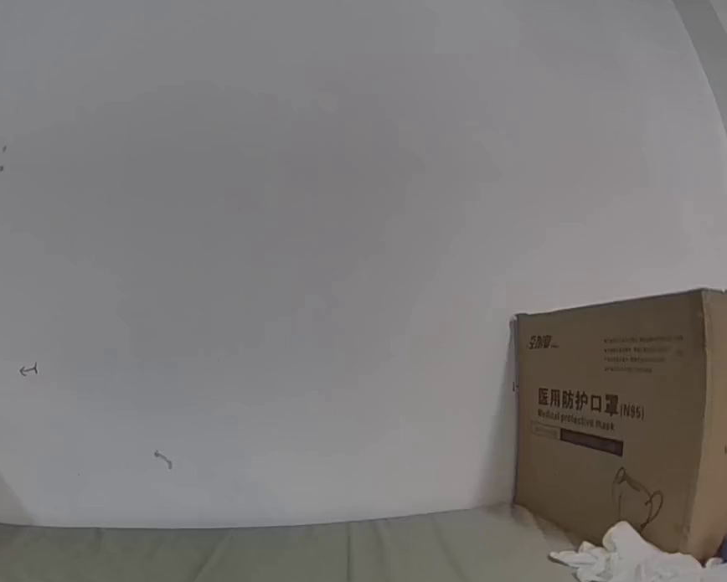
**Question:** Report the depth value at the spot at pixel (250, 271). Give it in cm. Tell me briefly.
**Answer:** Approximately 111 centimeters.

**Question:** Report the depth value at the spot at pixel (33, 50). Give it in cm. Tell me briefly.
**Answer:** Approximately 104 centimeters.

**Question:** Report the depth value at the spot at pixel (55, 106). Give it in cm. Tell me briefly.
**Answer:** Approximately 104 centimeters.

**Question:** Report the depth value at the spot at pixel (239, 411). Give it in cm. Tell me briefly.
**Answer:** Approximately 106 centimeters.

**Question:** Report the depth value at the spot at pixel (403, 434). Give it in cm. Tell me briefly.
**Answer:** Approximately 117 centimeters.

